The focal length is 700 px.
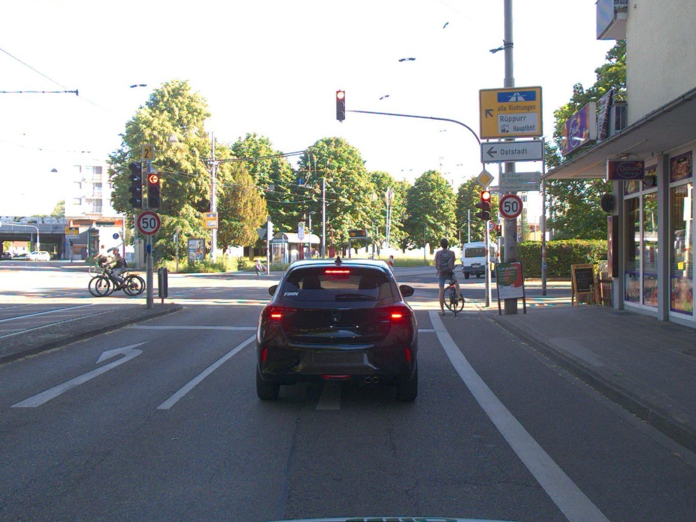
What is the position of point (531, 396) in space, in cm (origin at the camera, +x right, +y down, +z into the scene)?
(201, 142, 763)

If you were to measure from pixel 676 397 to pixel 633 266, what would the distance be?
409 inches

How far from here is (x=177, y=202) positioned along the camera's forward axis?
193ft

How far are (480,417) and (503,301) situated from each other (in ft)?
53.2

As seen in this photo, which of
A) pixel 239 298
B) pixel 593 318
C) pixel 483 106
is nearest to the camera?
pixel 593 318

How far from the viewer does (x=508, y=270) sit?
1505 inches

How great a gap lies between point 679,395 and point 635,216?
1039cm

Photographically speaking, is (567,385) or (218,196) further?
(218,196)

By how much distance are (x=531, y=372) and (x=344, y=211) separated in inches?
2668

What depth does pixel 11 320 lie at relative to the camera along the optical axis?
53.8ft

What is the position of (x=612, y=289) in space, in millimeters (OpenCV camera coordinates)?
(6859, 722, 18094)

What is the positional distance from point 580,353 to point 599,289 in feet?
33.4

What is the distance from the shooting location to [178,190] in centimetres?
5911

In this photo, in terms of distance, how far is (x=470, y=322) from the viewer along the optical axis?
15.7 m

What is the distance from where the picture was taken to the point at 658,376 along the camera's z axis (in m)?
7.93

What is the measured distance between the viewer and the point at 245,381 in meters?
8.55

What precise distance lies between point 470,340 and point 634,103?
6803 mm

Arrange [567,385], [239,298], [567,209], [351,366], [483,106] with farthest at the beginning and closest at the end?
1. [567,209]
2. [239,298]
3. [483,106]
4. [567,385]
5. [351,366]

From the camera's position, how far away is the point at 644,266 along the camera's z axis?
15167 millimetres

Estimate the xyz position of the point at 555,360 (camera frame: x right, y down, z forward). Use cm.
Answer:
(304, 139, 1023)

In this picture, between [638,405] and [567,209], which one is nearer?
[638,405]

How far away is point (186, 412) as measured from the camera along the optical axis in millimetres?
6764

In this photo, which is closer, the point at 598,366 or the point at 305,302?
the point at 305,302
